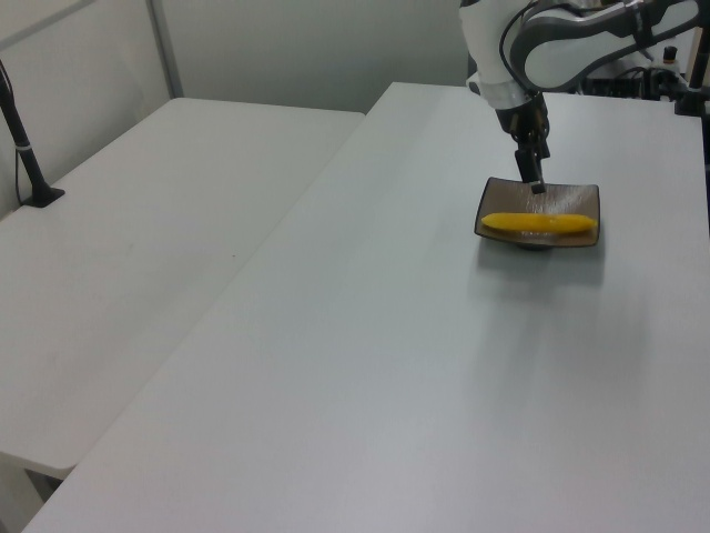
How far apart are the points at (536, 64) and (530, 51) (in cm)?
1.8
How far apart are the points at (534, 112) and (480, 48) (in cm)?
14.3
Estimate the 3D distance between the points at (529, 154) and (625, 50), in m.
0.239
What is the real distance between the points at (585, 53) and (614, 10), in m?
0.059
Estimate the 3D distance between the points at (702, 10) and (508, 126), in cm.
32.7
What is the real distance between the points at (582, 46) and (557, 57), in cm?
3.3
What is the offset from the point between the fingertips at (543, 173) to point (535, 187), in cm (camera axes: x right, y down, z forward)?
-2.6, 2.8, -4.7
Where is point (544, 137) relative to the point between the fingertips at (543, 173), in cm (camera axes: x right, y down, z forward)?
-0.1, -6.1, -1.2
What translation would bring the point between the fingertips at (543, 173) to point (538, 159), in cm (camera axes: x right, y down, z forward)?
-2.7, -1.4, -7.0
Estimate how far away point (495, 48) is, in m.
0.969
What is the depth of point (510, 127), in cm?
107.2
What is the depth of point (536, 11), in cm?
90.5
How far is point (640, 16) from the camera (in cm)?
82.1
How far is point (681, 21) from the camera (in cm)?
81.8
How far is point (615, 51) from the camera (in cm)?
85.5
